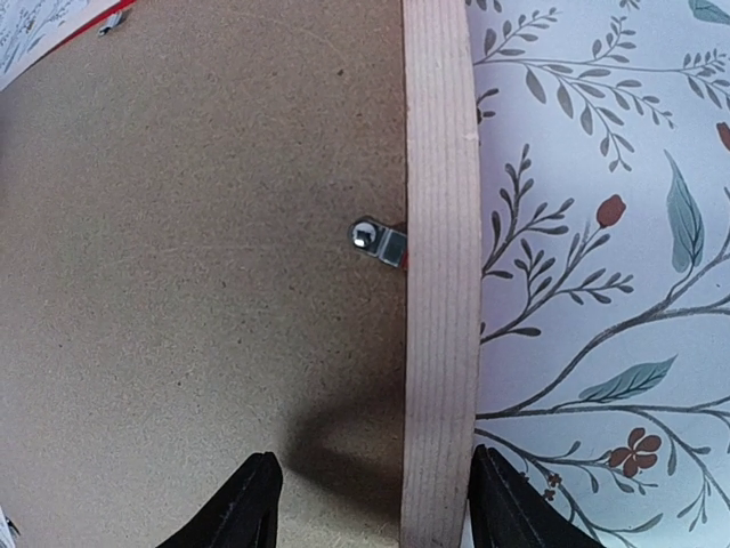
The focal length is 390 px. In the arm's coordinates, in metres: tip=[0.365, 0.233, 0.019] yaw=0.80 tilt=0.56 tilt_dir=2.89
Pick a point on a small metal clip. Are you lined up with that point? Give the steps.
Small metal clip: pixel (379, 240)
Going straight down, the gripper lands at: (383, 455)
Error right in the image ≈ 0.001 m
Error up in the image ≈ 0.061 m
Image right, in the arm's axes = (cos(yaw), sin(yaw)) = (cos(0.80), sin(0.80)) = (0.697, 0.717)
Image up, in the arm's axes = (-sin(yaw), cos(yaw)) = (-0.717, 0.697)
Move = error right * image right + error up * image up = 0.001 * (0.697, 0.717) + 0.061 * (-0.717, 0.697) = (-0.043, 0.043) m
New position = tip + move = (0.365, 0.233) + (-0.043, 0.043) = (0.322, 0.276) m
Length of the move = sqrt((-0.043)^2 + 0.043^2) = 0.061 m
Lined up (within 0.02 m)? 0.061 >= 0.02, so no
